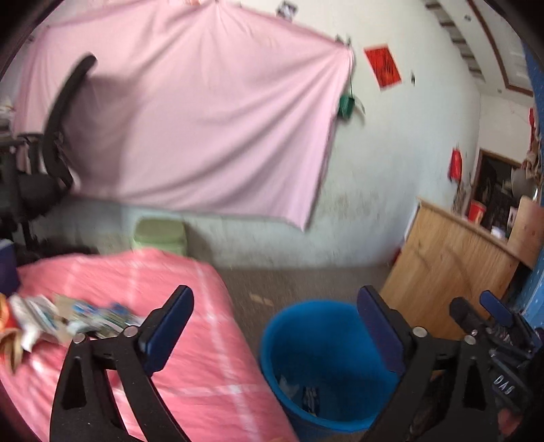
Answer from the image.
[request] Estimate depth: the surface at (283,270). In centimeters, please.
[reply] Depth: 132.0 centimetres.
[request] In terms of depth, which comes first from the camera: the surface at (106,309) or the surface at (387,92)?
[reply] The surface at (106,309) sits closer.
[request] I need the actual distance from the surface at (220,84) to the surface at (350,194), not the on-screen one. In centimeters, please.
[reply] 100.8 centimetres
